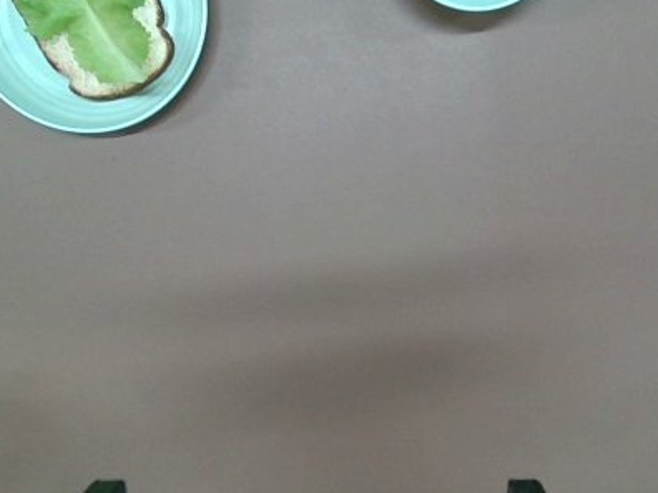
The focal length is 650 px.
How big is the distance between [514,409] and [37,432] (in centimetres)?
44.0

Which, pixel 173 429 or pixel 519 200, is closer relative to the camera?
pixel 519 200

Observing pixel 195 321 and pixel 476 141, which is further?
pixel 195 321

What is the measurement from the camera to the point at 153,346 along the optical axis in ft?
1.918

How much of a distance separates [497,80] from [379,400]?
11.79 inches

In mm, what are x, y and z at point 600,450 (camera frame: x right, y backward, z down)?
(252, -583, 190)

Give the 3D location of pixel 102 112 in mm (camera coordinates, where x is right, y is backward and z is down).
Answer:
(-188, -543, -112)

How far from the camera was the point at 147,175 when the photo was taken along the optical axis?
559 mm

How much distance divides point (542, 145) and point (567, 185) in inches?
1.61

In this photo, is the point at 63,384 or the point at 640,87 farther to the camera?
the point at 63,384

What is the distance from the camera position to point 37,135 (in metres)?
0.557

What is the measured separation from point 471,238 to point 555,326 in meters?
0.112

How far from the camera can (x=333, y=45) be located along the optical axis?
534 millimetres

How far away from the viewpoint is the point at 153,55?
1.725 feet

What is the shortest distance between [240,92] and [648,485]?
518 mm

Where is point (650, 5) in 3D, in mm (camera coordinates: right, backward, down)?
(265, -516, -199)

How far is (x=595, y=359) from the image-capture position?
22.39 inches

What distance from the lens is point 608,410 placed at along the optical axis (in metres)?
0.576

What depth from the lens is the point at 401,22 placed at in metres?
0.528

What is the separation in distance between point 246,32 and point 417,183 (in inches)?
7.47

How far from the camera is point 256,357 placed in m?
0.582
